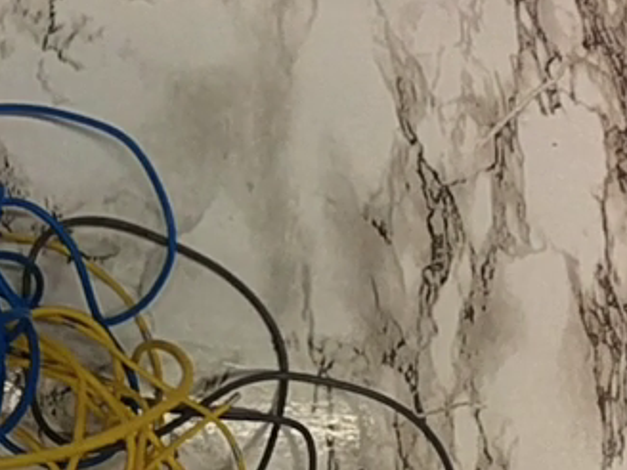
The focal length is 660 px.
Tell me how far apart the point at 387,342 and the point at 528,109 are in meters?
0.095

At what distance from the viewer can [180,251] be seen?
0.162 metres

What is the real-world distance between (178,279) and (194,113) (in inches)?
1.76

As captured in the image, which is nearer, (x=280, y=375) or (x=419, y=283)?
(x=280, y=375)

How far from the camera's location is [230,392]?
0.523 feet

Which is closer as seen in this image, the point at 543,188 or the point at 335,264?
the point at 335,264

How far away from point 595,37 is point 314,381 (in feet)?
0.568

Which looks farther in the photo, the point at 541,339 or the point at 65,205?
the point at 541,339

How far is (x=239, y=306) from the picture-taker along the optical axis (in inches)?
6.49

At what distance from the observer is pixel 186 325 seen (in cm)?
15.9

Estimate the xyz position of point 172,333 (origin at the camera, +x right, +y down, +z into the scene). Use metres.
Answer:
(-0.034, 0.024, 0.157)

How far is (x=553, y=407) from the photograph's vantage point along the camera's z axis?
7.64 inches

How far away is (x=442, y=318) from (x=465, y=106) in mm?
67

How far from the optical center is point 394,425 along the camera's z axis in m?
0.174

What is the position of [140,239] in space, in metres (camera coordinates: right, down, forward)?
(-0.043, 0.001, 0.159)

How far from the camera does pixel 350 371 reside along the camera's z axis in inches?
6.78

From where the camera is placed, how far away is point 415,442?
175 mm

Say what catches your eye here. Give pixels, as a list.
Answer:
- dark cable [385, 396]
